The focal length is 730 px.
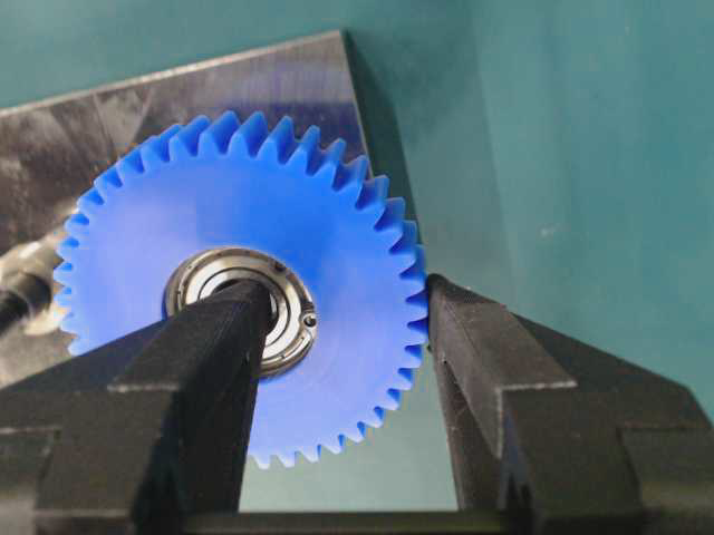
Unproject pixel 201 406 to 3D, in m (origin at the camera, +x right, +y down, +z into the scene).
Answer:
(-0.022, 0.018, 0.103)

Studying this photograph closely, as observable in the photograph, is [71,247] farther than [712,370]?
No

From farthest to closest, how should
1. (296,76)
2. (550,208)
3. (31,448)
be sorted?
1. (550,208)
2. (296,76)
3. (31,448)

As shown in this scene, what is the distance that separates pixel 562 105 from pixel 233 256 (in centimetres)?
12.2

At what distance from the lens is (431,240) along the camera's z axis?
24.2 cm

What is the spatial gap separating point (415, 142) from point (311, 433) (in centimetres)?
10.3

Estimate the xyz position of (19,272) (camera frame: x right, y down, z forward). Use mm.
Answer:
(-94, -2, 204)

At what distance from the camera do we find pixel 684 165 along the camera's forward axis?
227 millimetres

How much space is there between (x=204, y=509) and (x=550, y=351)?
57 millimetres

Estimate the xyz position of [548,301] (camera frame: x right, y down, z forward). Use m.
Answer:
(0.067, 0.008, 0.249)

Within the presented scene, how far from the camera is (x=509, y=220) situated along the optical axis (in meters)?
0.24

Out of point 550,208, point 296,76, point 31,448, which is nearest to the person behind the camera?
point 31,448

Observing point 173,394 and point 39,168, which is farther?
point 39,168

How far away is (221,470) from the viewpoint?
12.0 cm

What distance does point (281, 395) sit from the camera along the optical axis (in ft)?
0.54

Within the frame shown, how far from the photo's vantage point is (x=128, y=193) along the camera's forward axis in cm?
14.4

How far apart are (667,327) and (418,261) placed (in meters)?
0.14

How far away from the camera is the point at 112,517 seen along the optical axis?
78mm

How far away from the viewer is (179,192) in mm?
143

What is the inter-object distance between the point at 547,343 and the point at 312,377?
66 mm

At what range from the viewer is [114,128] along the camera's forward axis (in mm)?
210

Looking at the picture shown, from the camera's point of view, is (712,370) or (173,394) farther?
(712,370)

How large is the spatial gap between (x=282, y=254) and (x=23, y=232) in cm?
11.7
